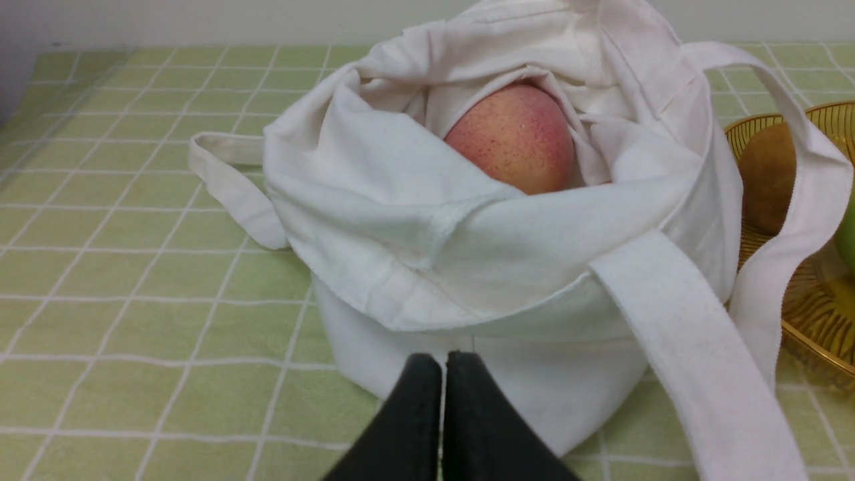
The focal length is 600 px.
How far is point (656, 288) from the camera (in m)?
0.169
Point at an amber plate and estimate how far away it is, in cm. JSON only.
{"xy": [817, 311], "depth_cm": 29.9}
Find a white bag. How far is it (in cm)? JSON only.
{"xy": [574, 281], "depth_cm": 19.2}
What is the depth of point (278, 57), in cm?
54.3
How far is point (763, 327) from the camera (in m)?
0.247
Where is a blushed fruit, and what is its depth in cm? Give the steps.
Pixel: (511, 137)
Endpoints: (477, 103), (571, 176)
Apparent size = sqrt((571 - 477)^2 + (176 - 103)^2) = 119 px
Real size: about 6.4 cm
Distance from the camera = focal length * real size / apparent size = 600 * 6.4 / 119 = 32.3 cm
